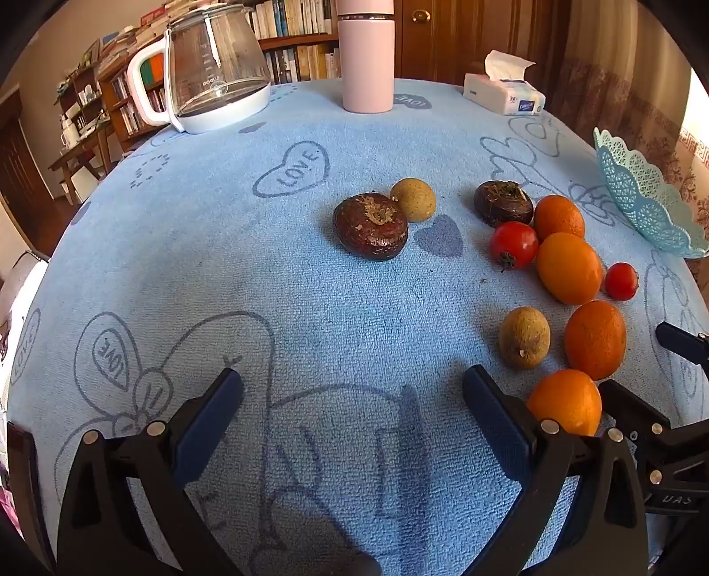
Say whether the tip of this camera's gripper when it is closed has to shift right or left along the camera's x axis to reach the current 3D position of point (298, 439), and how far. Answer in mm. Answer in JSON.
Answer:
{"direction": "left", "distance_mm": 21}

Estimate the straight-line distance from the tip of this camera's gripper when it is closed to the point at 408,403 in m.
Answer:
0.038

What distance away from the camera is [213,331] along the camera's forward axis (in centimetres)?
12.3

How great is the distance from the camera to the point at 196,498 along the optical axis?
7.4 centimetres

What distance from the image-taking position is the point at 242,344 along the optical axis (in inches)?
4.71

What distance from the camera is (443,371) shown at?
11.0 cm

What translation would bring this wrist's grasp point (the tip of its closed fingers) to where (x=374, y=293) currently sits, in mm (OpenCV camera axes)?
(11, -34, 3)

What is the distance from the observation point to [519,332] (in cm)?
9.8

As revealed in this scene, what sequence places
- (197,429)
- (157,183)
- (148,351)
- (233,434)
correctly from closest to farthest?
(197,429) → (233,434) → (148,351) → (157,183)

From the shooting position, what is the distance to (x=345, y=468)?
87mm

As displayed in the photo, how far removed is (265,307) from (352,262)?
0.169 feet

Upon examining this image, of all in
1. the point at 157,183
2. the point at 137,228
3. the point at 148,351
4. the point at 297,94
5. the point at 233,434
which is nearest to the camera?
the point at 233,434

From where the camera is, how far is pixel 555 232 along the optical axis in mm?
123

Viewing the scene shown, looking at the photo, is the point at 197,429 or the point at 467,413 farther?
the point at 467,413

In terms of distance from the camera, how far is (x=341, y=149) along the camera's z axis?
8.52 inches

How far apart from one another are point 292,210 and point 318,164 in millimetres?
61

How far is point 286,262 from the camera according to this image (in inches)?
5.76

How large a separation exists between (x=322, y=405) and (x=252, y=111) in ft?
1.216

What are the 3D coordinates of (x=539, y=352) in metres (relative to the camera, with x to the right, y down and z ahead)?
(0.080, 0.025, 0.095)

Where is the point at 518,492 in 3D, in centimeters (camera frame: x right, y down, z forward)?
(6.7, 8.1, 7.2)

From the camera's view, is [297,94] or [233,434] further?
[297,94]

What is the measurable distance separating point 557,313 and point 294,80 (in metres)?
1.225

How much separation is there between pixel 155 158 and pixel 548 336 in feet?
1.312

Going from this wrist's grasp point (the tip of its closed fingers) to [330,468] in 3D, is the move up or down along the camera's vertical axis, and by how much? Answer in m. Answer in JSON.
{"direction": "down", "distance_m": 0.031}

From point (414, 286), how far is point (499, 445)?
0.284ft

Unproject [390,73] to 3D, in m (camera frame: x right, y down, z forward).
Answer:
(0.046, -0.259, 0.244)

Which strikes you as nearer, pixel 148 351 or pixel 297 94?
pixel 148 351
